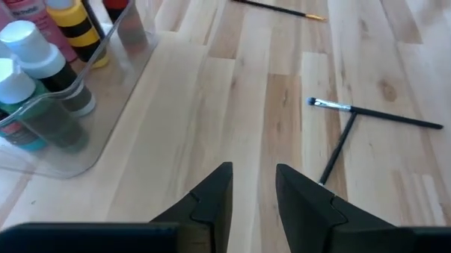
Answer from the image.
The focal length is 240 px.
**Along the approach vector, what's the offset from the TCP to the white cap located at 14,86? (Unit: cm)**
7.9 centimeters

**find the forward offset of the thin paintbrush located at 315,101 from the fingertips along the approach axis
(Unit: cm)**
18.8 centimeters

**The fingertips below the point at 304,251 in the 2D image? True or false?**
false

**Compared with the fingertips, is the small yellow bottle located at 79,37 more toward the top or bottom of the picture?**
top

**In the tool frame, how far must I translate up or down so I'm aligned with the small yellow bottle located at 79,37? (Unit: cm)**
6.8 centimeters up

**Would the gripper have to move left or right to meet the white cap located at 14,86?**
left

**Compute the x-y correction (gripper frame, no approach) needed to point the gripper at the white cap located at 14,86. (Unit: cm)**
17.1 centimeters left, then 3.0 centimeters up

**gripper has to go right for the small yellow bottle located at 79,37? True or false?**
false

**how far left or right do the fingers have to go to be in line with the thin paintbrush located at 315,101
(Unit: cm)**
8.5 centimeters right

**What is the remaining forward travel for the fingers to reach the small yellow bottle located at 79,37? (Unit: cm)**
19.3 centimeters

